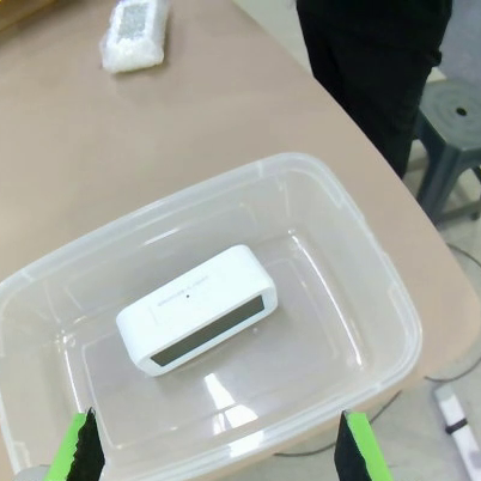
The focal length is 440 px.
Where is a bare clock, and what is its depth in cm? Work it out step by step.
Pixel: (196, 309)
Endpoints: (127, 351), (266, 271)
Span in the image = sqrt((266 - 127)^2 + (351 - 271)^2) = 160 px
True span ≈ 13.2 cm
Depth = focal length * true span / span in the image = 440 * 13.2 / 160 = 36.3 cm
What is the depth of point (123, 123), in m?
0.54
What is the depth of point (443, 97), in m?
1.02
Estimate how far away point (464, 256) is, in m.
1.26
